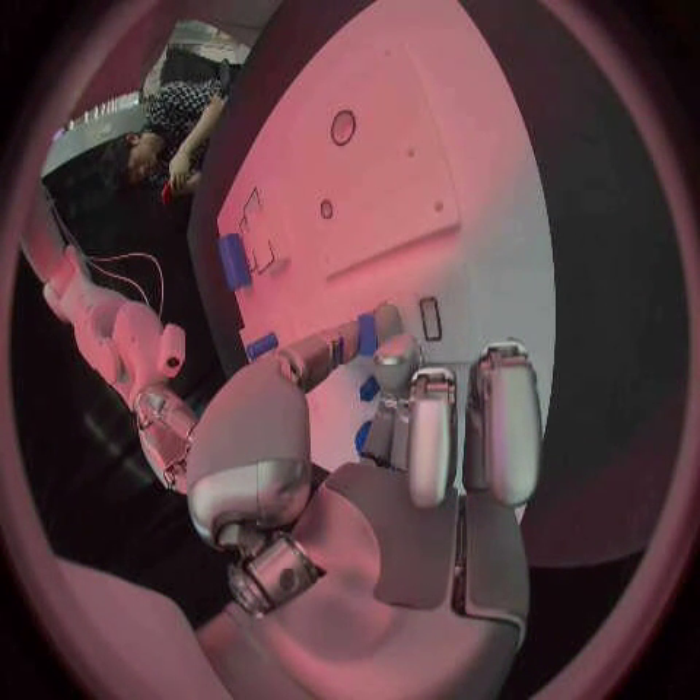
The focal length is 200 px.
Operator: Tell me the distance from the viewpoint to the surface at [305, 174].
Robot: 5.6 inches
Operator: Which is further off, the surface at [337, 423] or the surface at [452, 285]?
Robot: the surface at [337, 423]
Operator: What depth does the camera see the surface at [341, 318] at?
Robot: 6.5 inches
